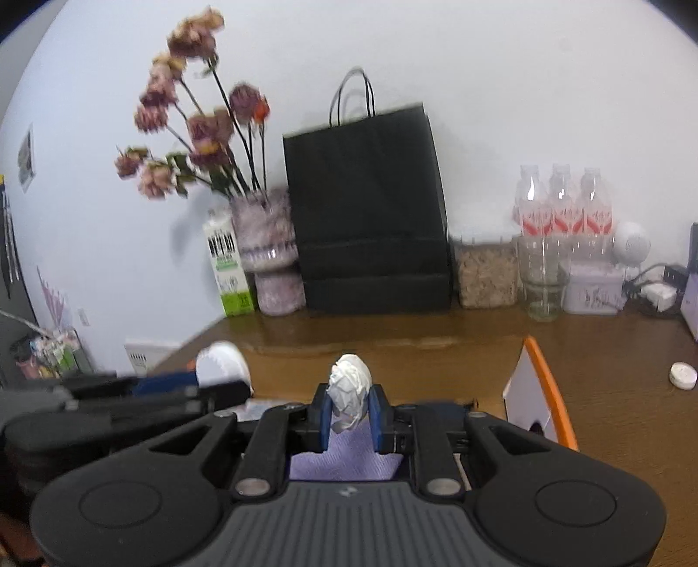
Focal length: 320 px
Tell me the distance from the viewpoint to the point at <575, 548>. [m] Just the number.
Answer: 0.032
Distance from camera: which is greater, the point at <239, 80> or the point at <560, 309>?
Answer: point at <239, 80>
Would the point at <161, 250> be farther from the viewpoint than the point at <509, 438>?
Answer: yes
Estimate the camera's range to the point at <492, 256>. [m] Just the number.
Answer: 0.452
How far off is the point at <245, 60> from whoever took this picture in m? Just the number.
Answer: 0.520
